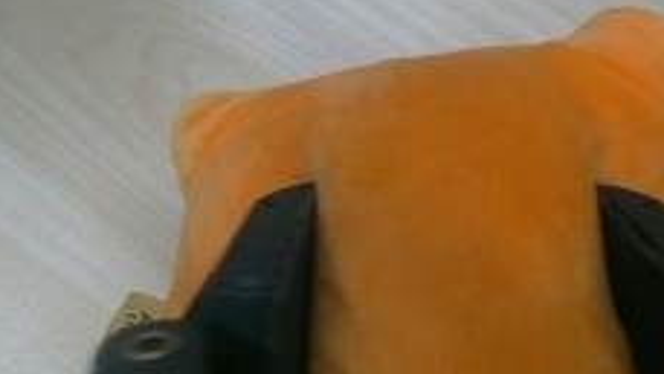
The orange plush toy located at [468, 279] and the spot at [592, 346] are 0.019 meters apart.
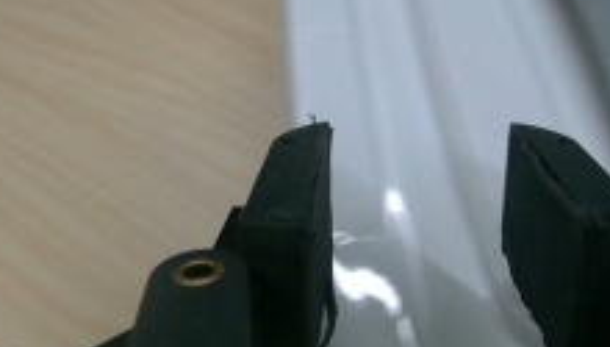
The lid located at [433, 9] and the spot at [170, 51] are 0.176 meters apart.
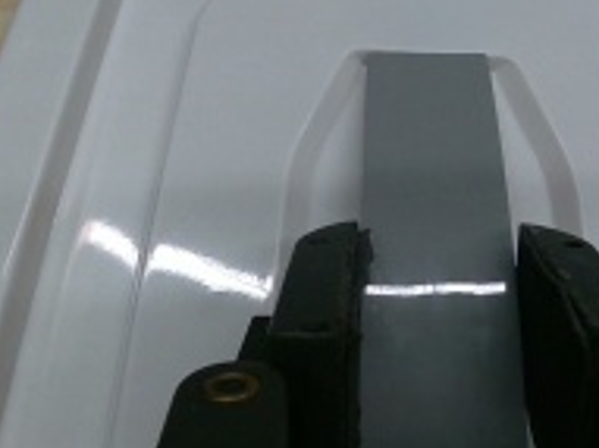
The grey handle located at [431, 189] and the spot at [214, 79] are 0.064 meters apart.
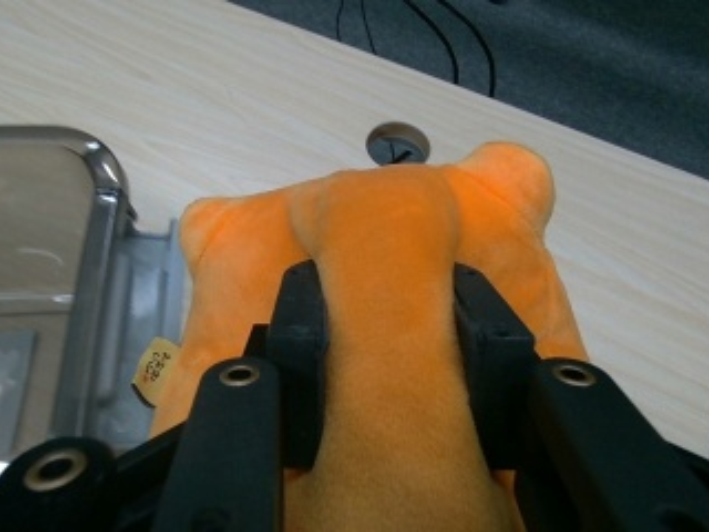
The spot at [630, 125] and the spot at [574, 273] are 1.154 meters apart.
